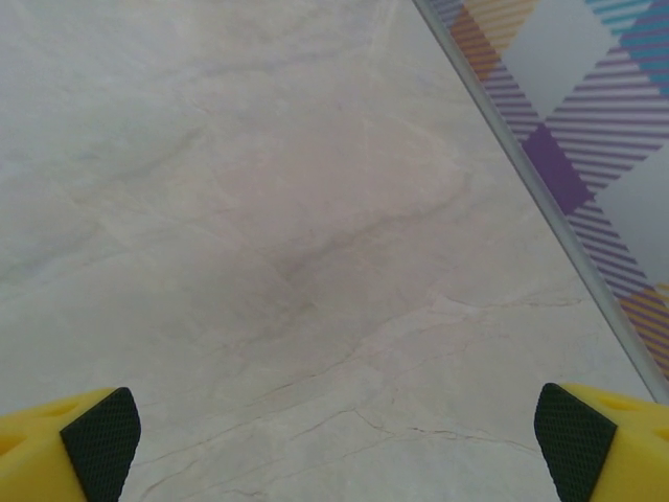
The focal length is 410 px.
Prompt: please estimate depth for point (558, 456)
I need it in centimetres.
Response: 8.5

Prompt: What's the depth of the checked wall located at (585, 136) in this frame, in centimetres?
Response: 35.8

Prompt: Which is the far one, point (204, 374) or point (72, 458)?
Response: point (204, 374)

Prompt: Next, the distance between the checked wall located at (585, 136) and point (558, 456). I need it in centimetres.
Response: 35.7

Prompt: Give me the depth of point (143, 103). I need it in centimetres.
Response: 29.5

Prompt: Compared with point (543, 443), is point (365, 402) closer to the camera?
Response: no

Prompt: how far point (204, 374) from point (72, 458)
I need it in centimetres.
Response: 15.6

